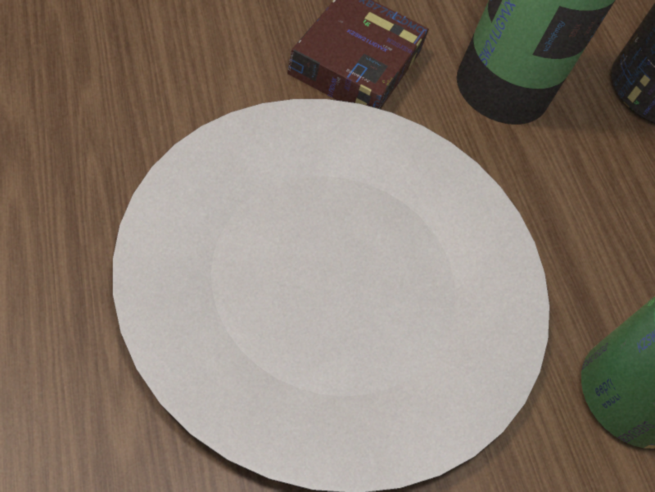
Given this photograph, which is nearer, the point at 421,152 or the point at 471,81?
the point at 421,152

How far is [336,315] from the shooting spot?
1.495 feet

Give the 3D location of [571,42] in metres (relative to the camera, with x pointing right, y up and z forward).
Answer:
(0.163, 0.136, 0.499)

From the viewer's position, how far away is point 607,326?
0.490 meters

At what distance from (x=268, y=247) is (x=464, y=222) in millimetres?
133

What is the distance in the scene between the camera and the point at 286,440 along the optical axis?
40.2 cm

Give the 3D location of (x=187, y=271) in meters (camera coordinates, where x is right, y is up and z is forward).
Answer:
(-0.084, -0.015, 0.449)

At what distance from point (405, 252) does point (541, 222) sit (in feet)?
0.355

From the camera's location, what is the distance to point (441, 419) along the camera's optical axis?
0.424 metres

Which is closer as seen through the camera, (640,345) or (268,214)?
(640,345)

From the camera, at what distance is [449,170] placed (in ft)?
1.695

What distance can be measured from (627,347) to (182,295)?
0.253m

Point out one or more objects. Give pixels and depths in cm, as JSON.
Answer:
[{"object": "plate", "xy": [331, 295], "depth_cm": 46.2}]

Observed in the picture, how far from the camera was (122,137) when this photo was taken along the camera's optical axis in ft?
1.643

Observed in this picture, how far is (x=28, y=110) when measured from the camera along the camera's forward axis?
499mm

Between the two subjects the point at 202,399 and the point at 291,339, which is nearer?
the point at 202,399

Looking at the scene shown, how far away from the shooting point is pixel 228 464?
40.3cm

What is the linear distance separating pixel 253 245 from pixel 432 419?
0.152m
